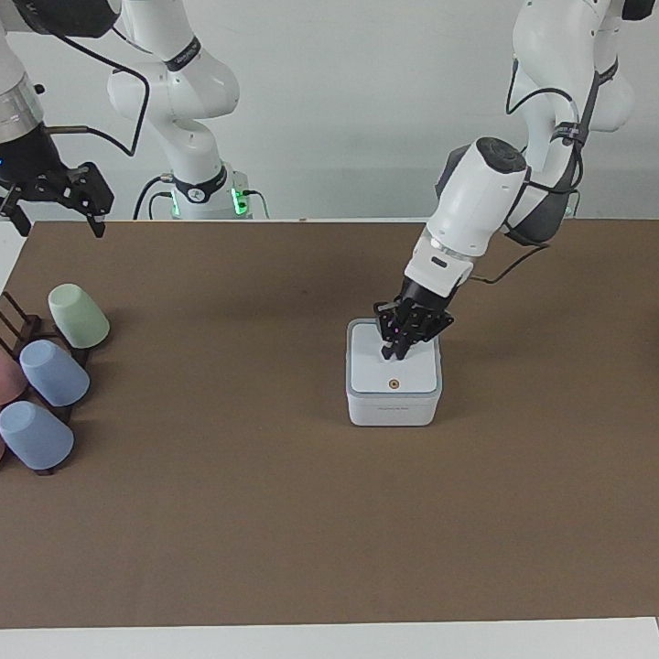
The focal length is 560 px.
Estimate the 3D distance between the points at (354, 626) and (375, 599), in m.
0.044
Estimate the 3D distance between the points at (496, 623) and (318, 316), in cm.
60.0
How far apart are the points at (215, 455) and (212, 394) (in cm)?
11.5
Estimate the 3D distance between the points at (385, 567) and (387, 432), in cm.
21.3
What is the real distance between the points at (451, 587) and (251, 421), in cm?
41.2
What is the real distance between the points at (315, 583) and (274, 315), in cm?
49.3
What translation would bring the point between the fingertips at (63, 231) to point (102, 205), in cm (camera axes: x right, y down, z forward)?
7.3, -2.2, -4.9
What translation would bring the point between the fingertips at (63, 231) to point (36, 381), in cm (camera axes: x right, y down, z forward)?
-14.0, 20.8, 17.1
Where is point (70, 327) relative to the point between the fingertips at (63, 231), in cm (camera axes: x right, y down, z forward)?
-13.0, 12.2, 25.1
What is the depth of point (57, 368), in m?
0.892
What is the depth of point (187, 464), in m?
0.904
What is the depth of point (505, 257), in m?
1.183
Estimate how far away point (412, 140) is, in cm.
183.5
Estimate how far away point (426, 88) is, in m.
1.684
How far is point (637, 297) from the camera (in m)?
1.127
